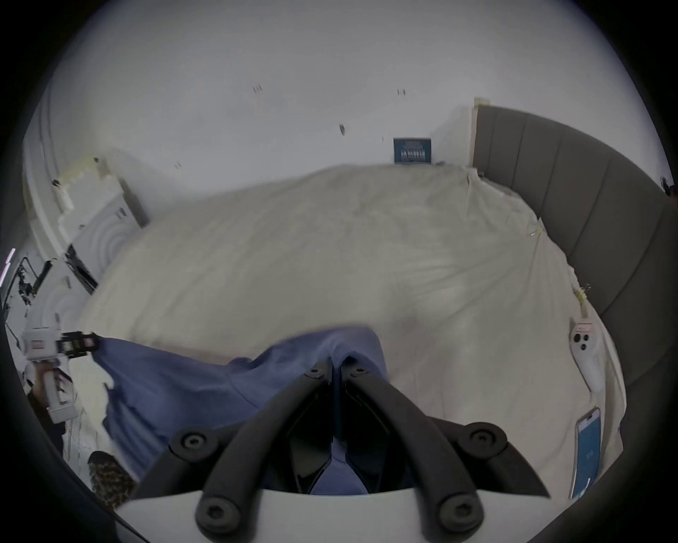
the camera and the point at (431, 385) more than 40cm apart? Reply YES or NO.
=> NO
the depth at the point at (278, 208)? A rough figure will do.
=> 61cm
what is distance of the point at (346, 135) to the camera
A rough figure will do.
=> 76cm
